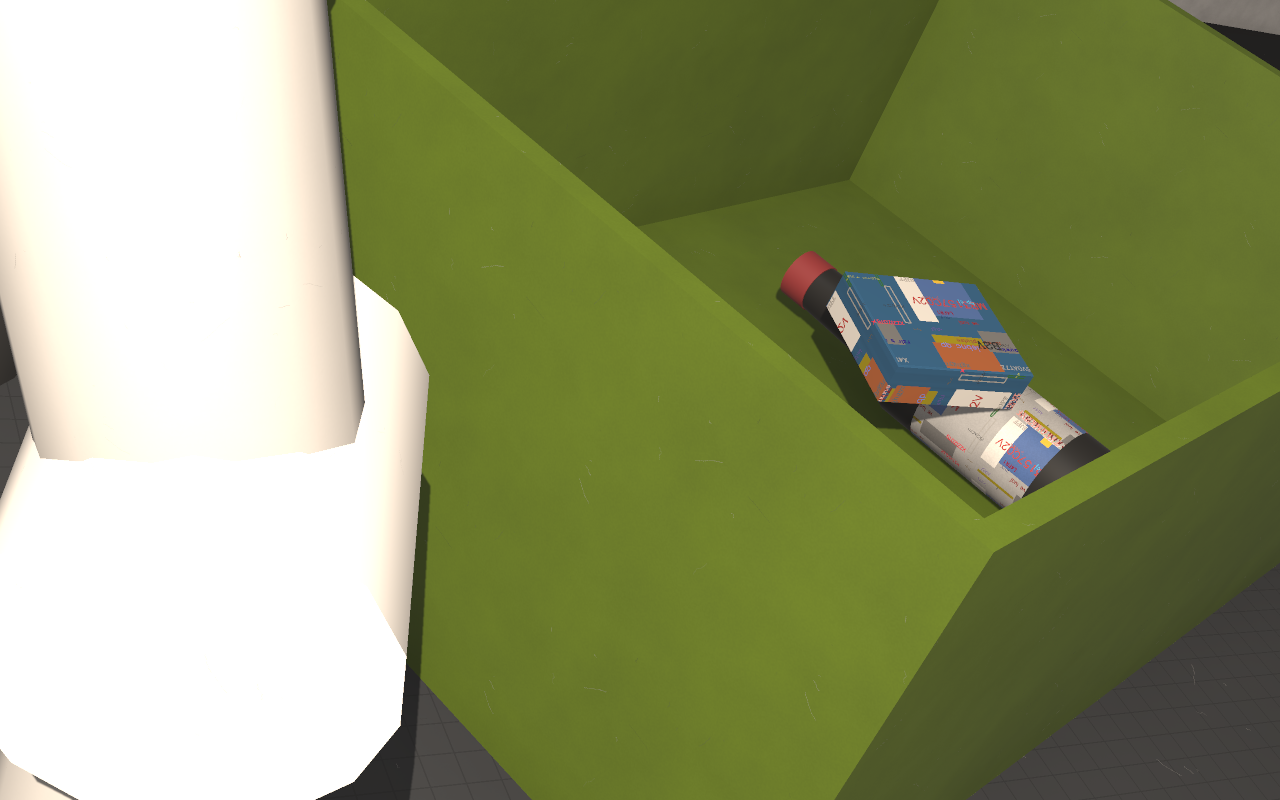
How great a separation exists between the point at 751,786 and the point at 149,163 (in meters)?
0.330

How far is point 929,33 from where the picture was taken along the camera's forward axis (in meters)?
1.138

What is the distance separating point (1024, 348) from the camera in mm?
1097

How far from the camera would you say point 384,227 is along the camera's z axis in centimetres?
63.8

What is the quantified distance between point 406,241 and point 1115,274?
0.599 metres

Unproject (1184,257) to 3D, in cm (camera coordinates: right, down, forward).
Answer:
(33.5, -8.8, 105.7)

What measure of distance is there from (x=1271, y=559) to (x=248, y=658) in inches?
28.75

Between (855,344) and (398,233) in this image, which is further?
(855,344)

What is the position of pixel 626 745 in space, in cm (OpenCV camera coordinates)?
(-0.5, 12.4, 61.4)

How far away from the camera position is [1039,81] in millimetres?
1094

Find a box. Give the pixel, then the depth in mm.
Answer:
(928, 342), 878 mm

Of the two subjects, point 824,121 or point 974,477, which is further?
point 824,121

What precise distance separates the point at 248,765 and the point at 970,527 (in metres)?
0.217

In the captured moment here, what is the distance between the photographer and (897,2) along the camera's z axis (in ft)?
3.577

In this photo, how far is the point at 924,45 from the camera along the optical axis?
114.3 centimetres

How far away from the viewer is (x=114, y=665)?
15.23 inches

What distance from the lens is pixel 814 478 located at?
0.532m

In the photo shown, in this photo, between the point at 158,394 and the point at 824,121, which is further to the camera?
the point at 824,121
